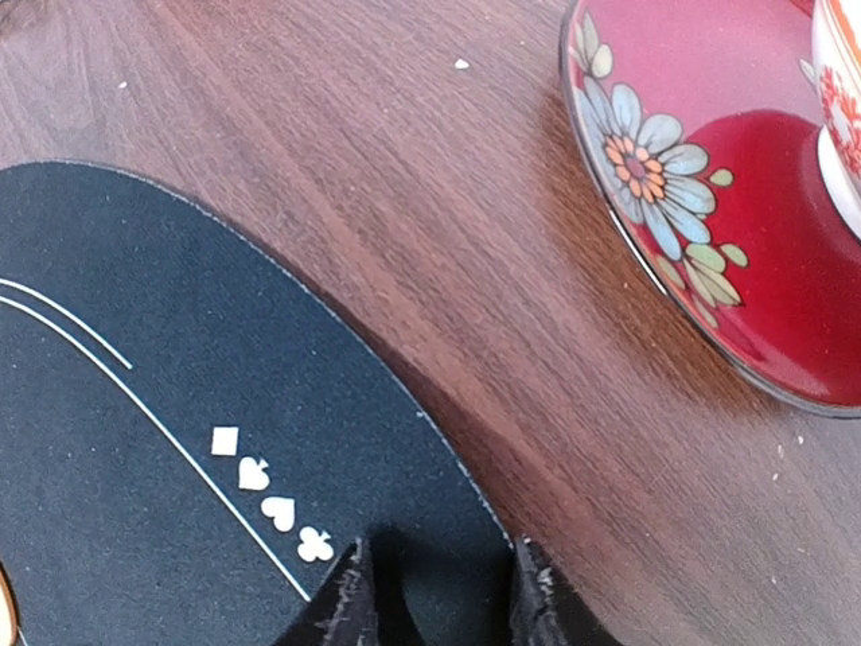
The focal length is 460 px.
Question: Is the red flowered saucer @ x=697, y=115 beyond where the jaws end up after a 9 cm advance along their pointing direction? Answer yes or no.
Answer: No.

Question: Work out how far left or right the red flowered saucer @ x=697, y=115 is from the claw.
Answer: Right by 0.071 m.

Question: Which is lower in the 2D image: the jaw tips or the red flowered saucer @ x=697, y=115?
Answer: The jaw tips.

